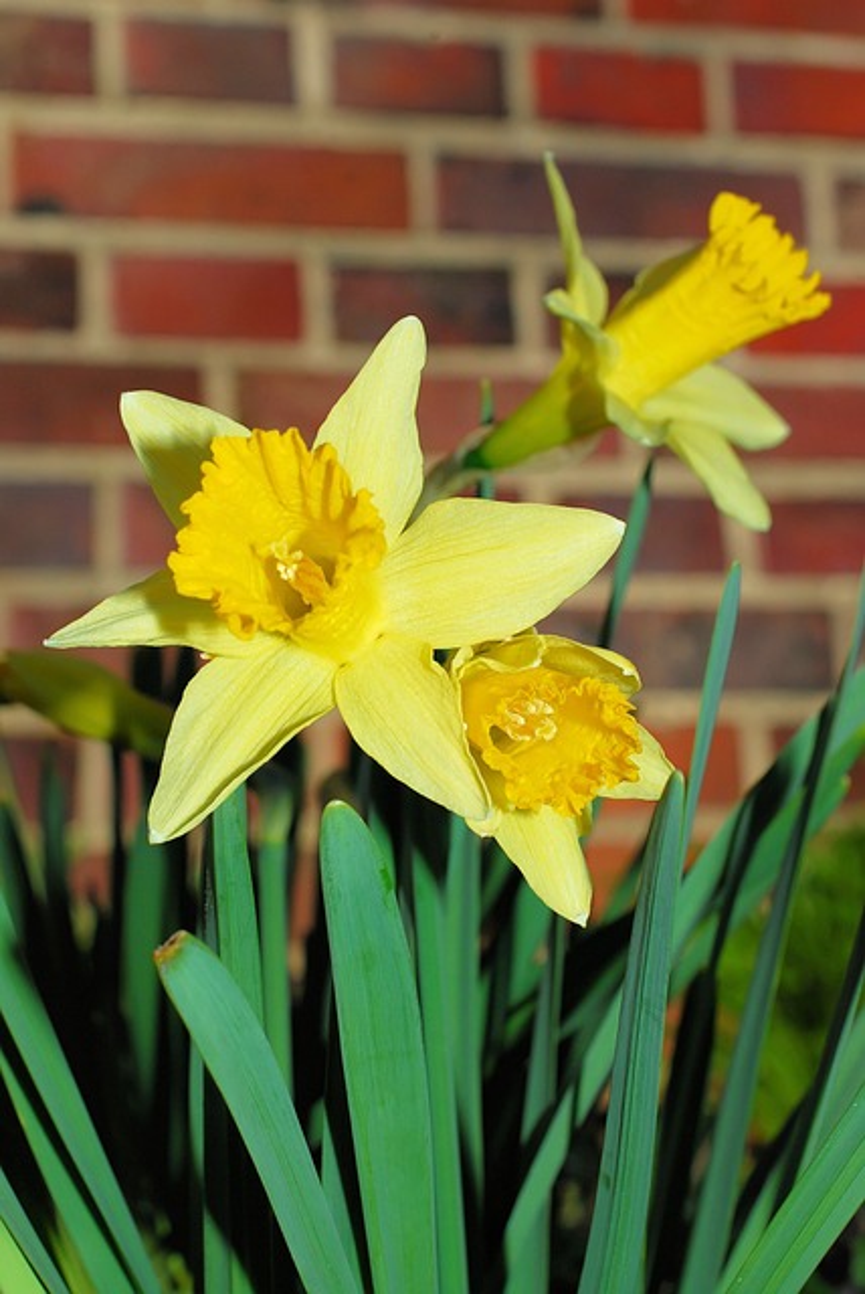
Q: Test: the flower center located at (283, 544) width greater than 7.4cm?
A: no
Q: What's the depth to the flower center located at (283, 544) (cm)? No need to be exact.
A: Approximately 44cm.
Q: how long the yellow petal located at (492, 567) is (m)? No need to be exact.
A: Maybe 0.05m.
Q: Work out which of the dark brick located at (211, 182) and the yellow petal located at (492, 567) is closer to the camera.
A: The yellow petal is closer to the camera.
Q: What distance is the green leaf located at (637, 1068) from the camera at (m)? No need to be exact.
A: 0.39m from the camera.
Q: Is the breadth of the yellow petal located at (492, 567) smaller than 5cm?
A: yes
